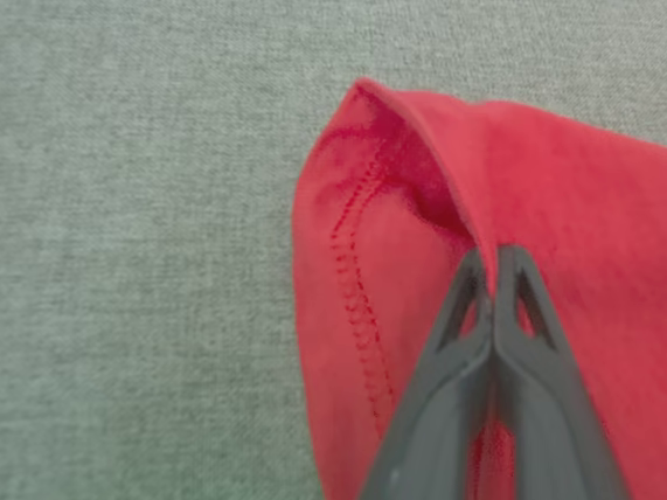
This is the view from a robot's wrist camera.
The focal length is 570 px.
From the viewpoint of this photo, the spot at (102, 33) is 0.148 m away.
In this image, the depth of the spot at (221, 356) is roughly 0.113 m.
In this image, the depth of the spot at (523, 11) is roughly 0.159 m.
In this image, the depth of the spot at (258, 132) is roughly 0.135 m.
The nearer to the camera, of the spot at (118, 252) and the spot at (551, 411), is the spot at (551, 411).
From where the picture was taken, the spot at (171, 236) is about 0.124 m away.
The spot at (118, 252) and the spot at (221, 356) are 0.029 m apart.
